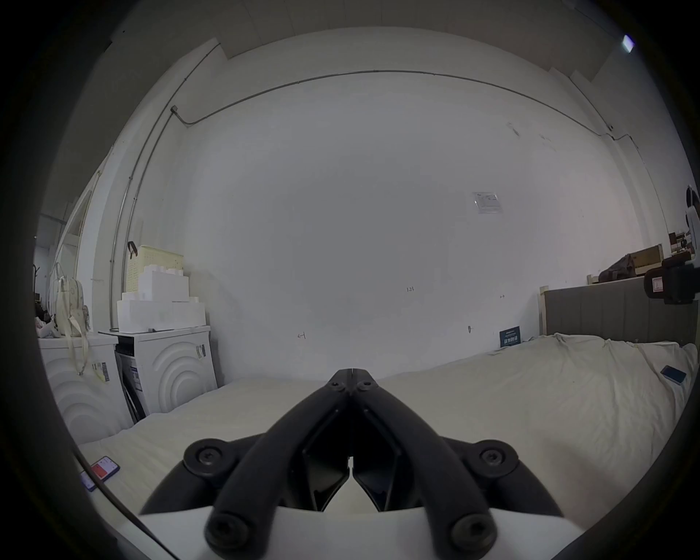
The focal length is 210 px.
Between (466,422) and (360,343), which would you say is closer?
(466,422)

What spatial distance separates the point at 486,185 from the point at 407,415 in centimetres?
161.2

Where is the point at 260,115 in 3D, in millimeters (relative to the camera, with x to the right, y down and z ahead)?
(-825, -1516, 1382)

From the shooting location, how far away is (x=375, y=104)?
1296 millimetres

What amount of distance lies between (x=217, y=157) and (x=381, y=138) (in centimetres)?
140.6

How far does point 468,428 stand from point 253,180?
1.777 meters

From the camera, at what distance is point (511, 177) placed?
1151mm

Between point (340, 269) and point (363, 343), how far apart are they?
1.415 feet

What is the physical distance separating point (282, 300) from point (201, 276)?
699 millimetres

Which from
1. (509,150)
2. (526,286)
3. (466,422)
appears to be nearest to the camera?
(466,422)

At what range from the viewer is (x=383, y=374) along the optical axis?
107.4 cm

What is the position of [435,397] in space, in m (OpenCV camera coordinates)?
(0.324, 0.447, 0.671)

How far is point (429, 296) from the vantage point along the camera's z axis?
110.9 cm

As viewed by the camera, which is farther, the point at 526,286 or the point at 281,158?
the point at 281,158

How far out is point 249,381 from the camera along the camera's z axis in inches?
40.09

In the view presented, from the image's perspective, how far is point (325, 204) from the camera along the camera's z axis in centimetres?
122.0

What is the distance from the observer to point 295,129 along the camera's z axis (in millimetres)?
1319

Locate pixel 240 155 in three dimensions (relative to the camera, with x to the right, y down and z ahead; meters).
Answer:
(-0.902, -1.029, 1.340)

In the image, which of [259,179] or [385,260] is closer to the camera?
[385,260]

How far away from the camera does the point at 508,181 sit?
115.0 centimetres

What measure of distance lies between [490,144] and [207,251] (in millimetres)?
2369

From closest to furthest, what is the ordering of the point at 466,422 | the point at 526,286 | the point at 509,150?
the point at 466,422 → the point at 526,286 → the point at 509,150

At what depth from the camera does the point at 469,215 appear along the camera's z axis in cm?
114.5
